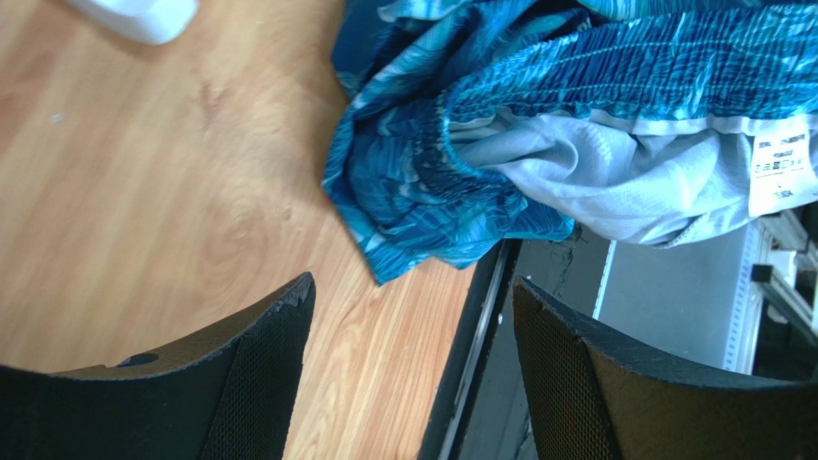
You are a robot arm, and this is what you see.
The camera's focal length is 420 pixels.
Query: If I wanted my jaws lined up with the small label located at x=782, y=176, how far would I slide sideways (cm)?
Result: right: 17 cm
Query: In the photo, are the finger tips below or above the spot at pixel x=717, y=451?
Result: above
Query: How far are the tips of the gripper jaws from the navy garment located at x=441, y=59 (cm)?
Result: 11 cm
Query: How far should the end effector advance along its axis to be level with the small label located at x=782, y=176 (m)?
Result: 0.06 m
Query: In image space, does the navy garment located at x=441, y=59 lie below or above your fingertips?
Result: above
